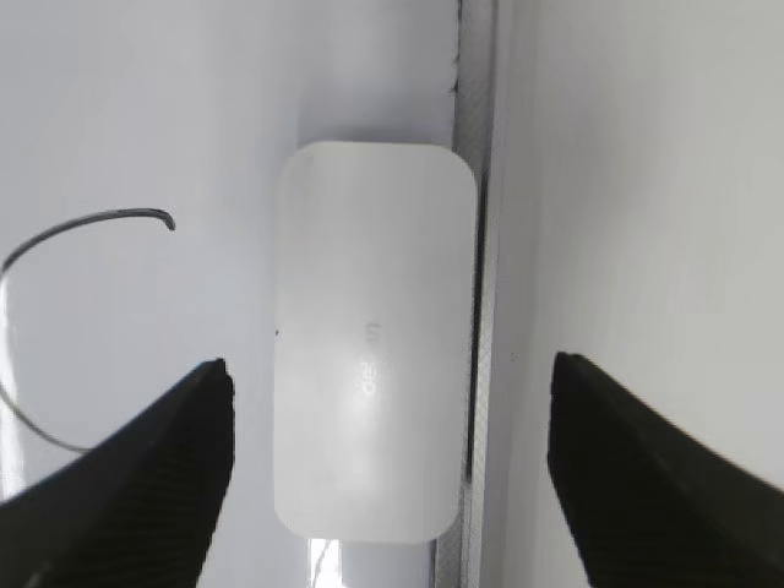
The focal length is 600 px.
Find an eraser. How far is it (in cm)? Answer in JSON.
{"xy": [374, 344], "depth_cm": 20.6}
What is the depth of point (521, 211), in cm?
21.6
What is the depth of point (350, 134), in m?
0.208
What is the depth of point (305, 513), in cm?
21.0
